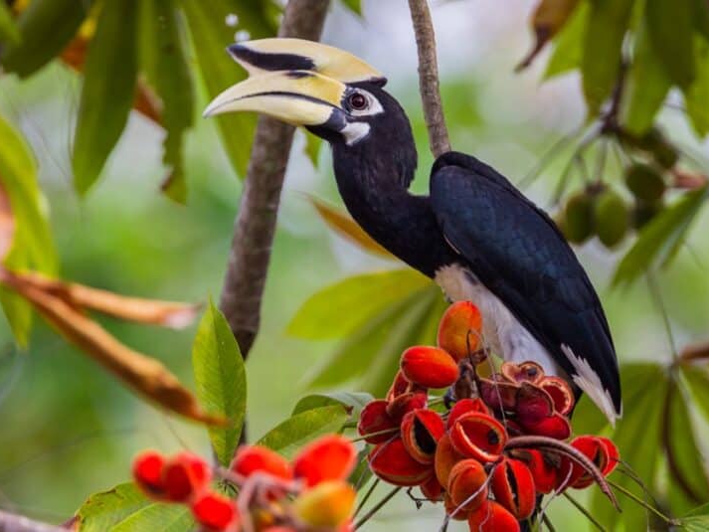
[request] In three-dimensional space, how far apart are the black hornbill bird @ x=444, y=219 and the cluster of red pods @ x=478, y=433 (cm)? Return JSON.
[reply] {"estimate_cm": 45.4}
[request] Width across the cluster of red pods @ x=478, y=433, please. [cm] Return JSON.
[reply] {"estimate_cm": 19.4}
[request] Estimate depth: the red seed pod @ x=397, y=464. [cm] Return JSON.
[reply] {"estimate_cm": 182.8}
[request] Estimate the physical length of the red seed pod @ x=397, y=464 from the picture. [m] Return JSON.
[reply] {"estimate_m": 0.054}
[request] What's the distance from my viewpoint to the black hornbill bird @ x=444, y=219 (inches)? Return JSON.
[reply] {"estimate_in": 86.5}
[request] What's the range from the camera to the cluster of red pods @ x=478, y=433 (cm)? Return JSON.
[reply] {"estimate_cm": 178.5}
